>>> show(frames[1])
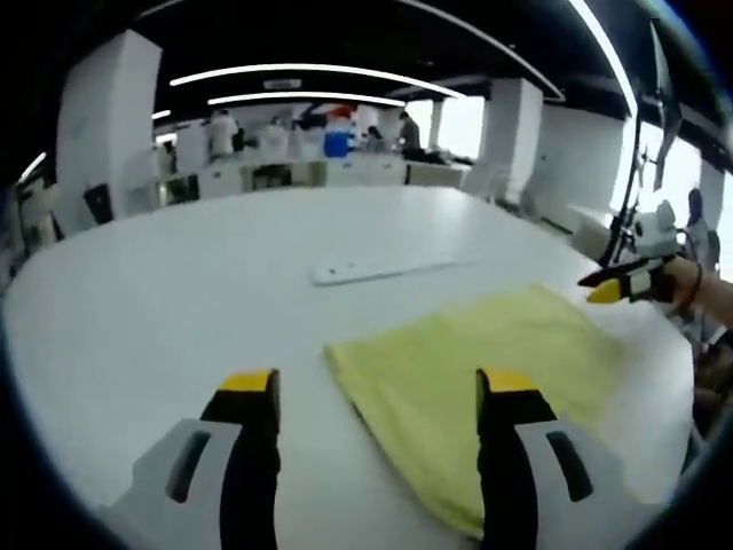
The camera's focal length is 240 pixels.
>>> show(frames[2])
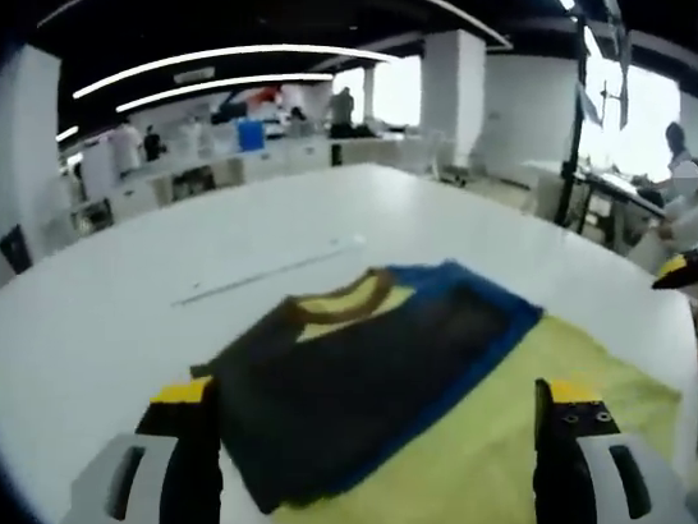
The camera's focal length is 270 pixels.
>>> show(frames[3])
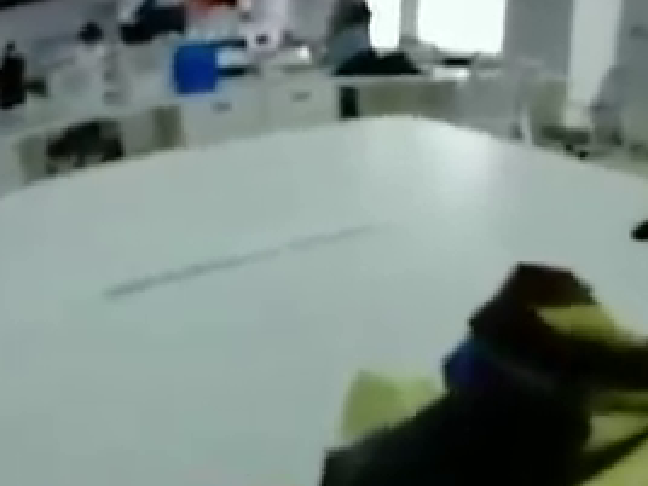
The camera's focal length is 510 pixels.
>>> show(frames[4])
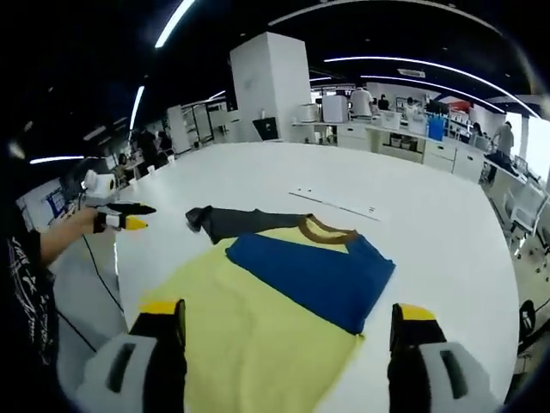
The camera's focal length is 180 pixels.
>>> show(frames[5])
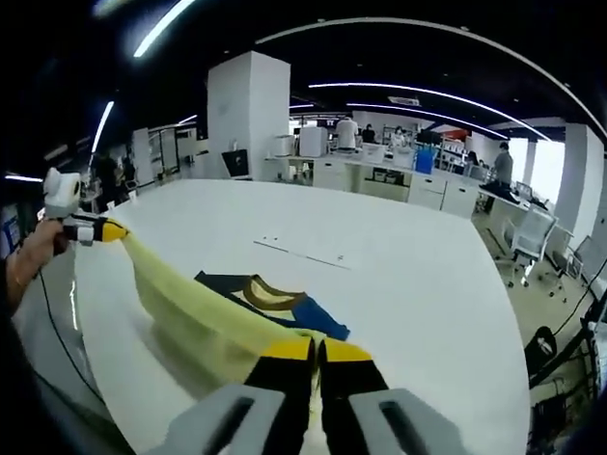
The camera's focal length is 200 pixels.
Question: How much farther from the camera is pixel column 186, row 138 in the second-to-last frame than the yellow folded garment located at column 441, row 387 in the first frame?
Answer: 198 in

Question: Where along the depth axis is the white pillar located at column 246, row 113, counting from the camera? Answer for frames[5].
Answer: 100 in

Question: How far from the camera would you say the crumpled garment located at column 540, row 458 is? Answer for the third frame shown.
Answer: 6 in

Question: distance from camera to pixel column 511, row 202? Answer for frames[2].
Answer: 117 in

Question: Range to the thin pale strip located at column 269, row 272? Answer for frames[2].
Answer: 14 in

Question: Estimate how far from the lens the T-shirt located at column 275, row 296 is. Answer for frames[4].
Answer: 11 in

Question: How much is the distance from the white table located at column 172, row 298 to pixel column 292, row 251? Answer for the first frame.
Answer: 8 in

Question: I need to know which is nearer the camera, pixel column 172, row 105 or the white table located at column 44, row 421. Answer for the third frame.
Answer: The white table located at column 44, row 421

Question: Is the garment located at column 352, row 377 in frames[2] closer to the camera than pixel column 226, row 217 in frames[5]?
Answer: Yes

